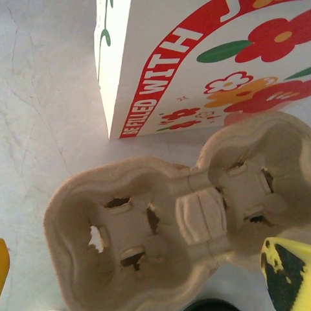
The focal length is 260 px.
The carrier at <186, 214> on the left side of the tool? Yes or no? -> No.
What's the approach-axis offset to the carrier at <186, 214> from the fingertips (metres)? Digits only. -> 0.072
